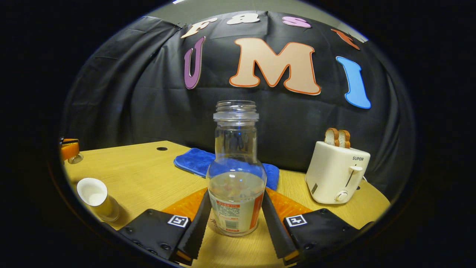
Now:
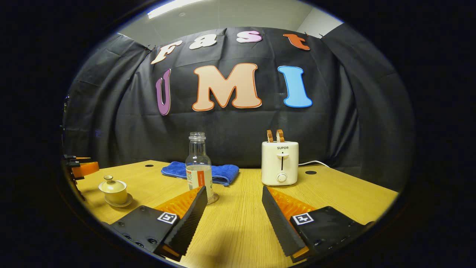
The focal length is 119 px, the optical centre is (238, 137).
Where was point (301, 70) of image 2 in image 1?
[359, 67]
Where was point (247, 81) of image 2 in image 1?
[303, 62]
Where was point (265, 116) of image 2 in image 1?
[322, 109]
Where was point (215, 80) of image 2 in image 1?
[263, 54]
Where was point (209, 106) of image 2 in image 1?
[252, 82]
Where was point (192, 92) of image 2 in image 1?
[231, 65]
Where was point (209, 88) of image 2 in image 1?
[255, 61]
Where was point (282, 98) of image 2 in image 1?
[343, 91]
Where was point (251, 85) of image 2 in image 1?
[309, 68]
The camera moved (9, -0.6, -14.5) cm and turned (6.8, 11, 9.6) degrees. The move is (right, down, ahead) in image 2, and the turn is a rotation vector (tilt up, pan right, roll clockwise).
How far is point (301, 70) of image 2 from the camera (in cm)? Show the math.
Match in image 1: (359, 67)
Lens distortion: too large to triangulate
Depth by eye ~ 51.4 cm
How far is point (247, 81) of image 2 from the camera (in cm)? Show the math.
Match in image 1: (303, 62)
Lens distortion: too large to triangulate
Depth by eye ~ 56.5 cm
